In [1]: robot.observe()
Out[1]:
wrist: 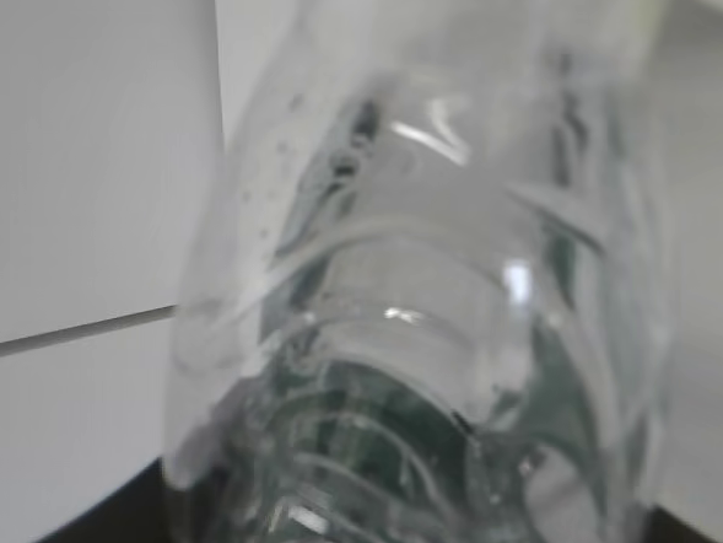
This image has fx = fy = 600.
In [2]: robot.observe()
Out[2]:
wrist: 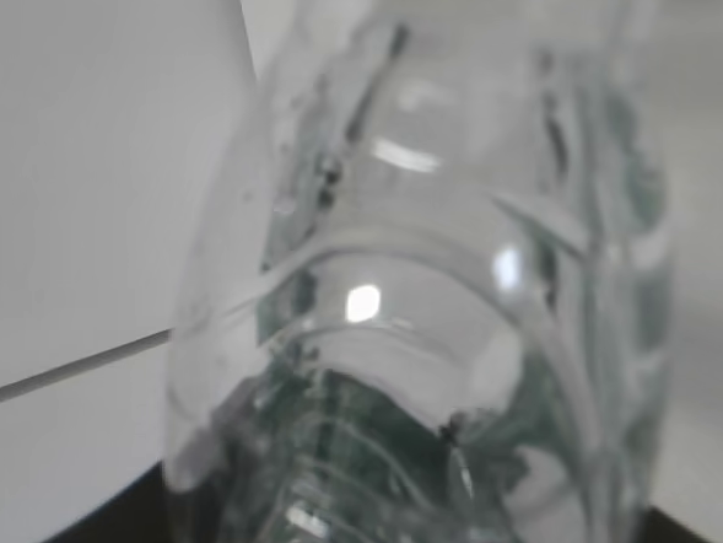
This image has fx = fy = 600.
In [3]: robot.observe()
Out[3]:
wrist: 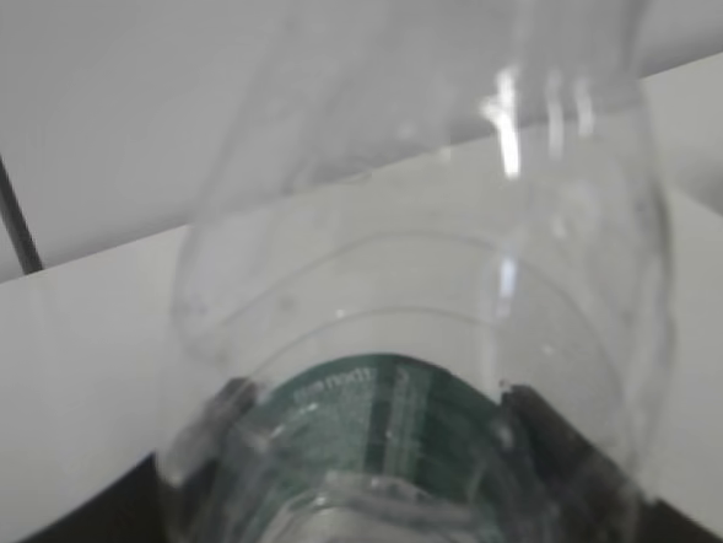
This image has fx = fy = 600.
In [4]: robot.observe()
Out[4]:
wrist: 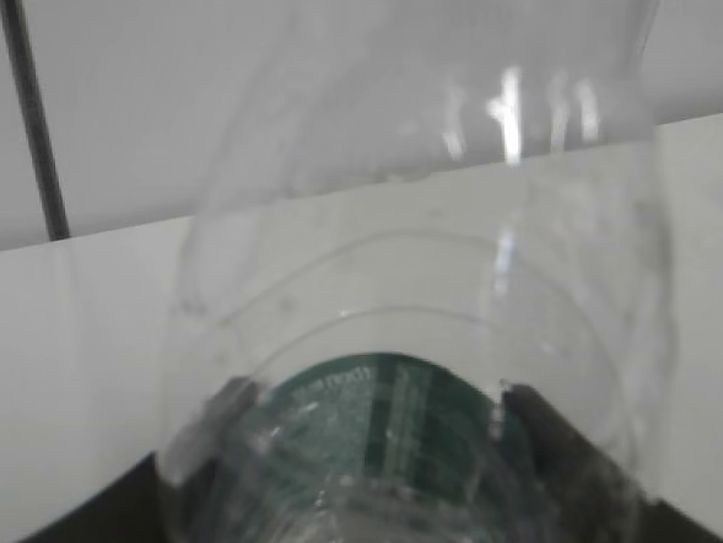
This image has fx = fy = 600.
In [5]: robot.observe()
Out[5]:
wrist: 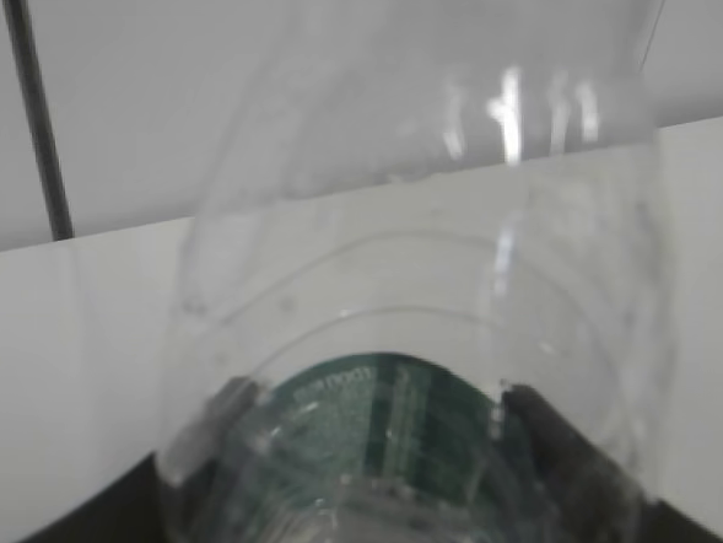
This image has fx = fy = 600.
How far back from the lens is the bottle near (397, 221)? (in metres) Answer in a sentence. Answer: The bottle near (397, 221) sits about 0.337 m away.
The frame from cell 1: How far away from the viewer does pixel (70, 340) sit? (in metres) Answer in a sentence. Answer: The camera is 0.400 m from pixel (70, 340).
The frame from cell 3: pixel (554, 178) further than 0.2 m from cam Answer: Yes
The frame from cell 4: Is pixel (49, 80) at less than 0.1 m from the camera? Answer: No
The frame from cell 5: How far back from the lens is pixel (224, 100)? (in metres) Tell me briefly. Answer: Roughly 0.327 m.
